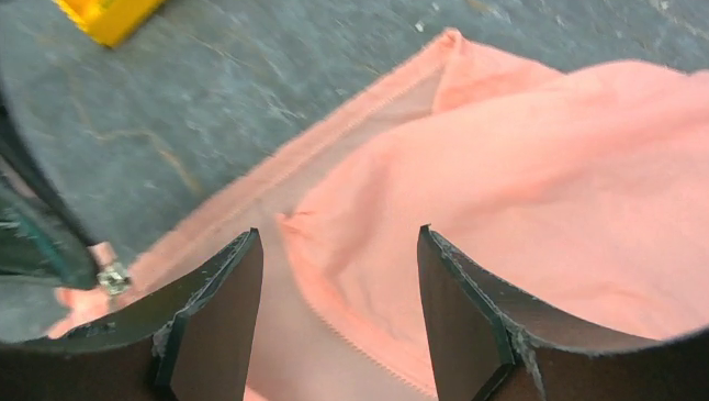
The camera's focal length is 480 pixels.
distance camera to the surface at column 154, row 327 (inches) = 3.0
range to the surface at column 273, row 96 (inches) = 14.6
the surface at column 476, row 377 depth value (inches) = 3.4
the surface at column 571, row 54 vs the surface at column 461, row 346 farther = surface at column 571, row 54
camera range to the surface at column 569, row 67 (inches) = 13.8
